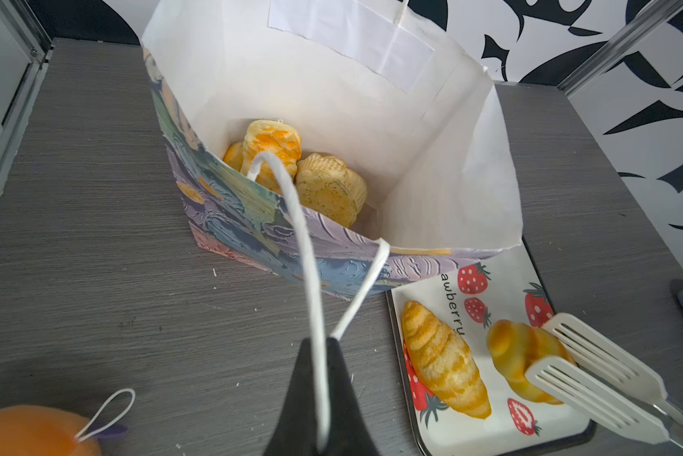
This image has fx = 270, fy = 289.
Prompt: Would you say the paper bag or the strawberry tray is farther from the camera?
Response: strawberry tray

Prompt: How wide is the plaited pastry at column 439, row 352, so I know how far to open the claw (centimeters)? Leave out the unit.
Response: 6.7

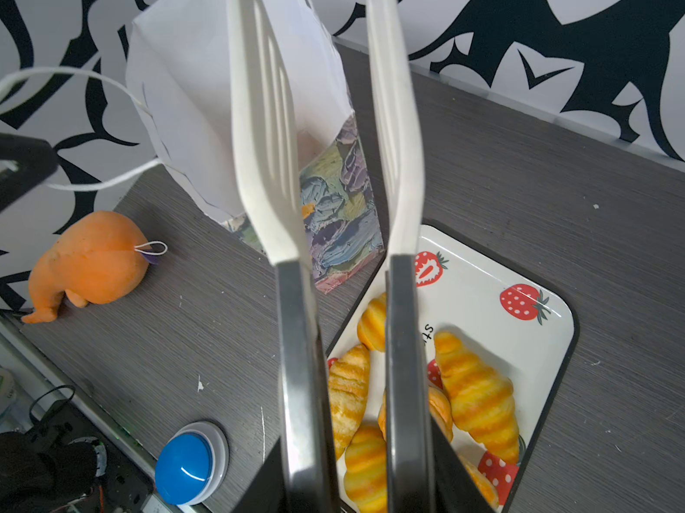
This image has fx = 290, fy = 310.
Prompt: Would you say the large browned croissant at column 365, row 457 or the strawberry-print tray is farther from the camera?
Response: strawberry-print tray

